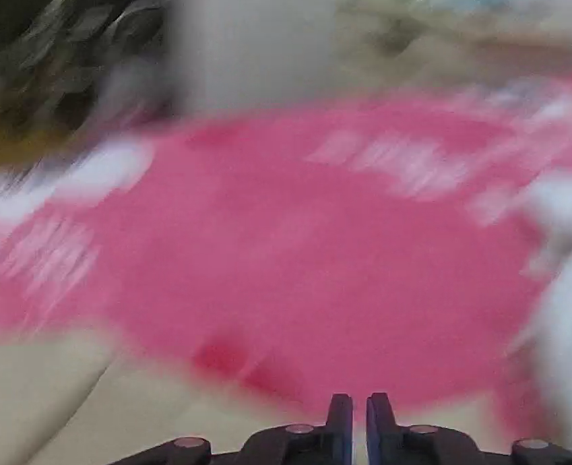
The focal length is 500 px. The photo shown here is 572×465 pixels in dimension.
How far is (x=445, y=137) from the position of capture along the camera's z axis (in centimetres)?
49.4

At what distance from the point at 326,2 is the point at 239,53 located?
305 millimetres

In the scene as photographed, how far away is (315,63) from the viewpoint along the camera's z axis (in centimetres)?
153.3

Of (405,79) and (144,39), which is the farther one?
(144,39)

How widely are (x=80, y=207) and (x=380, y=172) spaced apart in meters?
0.246

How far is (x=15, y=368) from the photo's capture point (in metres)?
0.224

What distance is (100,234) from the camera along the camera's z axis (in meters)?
0.337

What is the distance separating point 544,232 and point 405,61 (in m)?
0.852

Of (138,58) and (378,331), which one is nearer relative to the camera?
(378,331)

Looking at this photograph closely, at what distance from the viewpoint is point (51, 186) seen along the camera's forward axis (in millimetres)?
389

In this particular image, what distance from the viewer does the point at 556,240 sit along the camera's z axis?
0.348 meters

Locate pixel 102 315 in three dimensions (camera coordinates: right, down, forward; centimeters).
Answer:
(-10.7, 4.5, 27.4)

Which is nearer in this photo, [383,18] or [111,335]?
[111,335]

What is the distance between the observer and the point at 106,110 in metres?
1.507

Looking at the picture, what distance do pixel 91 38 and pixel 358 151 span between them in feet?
5.175

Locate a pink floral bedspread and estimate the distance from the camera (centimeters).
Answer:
(279,249), 32.7 centimeters

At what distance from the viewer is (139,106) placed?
1.546 meters

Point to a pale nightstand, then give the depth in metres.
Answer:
[448,27], 0.957 metres

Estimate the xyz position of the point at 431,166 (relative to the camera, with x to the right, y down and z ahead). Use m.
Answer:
(0.129, -0.061, 0.437)
